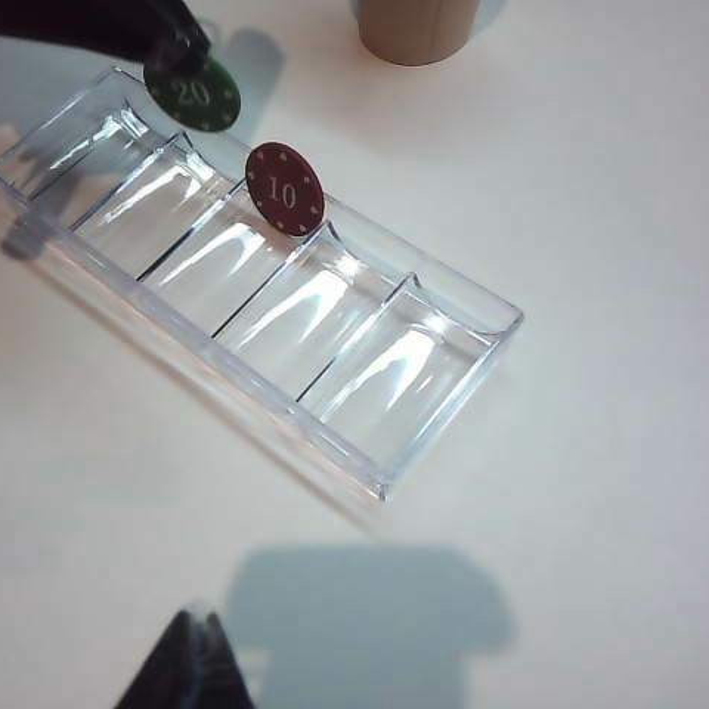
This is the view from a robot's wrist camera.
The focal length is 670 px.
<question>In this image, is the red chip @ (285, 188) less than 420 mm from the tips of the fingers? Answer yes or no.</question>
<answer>yes</answer>
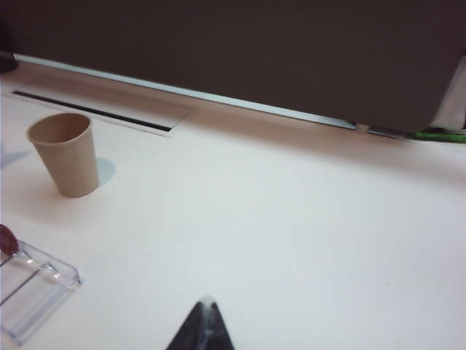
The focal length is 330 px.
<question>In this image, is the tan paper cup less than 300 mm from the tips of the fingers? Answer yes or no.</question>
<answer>no</answer>
